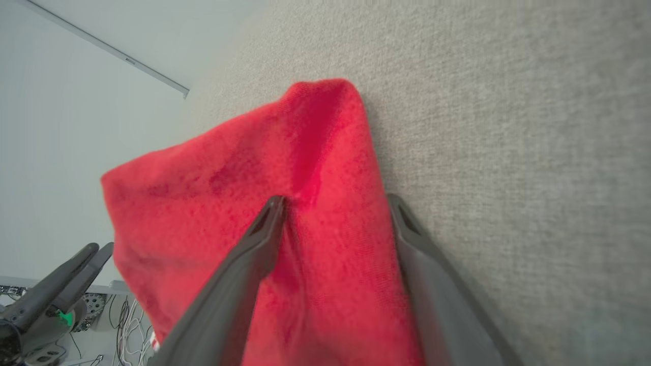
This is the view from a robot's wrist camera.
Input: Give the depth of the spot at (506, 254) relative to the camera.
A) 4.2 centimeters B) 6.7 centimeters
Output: B
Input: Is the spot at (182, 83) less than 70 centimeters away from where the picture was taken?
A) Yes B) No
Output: B
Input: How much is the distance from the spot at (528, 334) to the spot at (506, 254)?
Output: 2.0 centimeters
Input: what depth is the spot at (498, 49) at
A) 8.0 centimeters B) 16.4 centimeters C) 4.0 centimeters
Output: A
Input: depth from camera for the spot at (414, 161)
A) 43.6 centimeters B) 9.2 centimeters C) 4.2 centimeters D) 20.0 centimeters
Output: B
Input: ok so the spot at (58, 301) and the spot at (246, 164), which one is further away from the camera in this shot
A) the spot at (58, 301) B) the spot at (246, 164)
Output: A
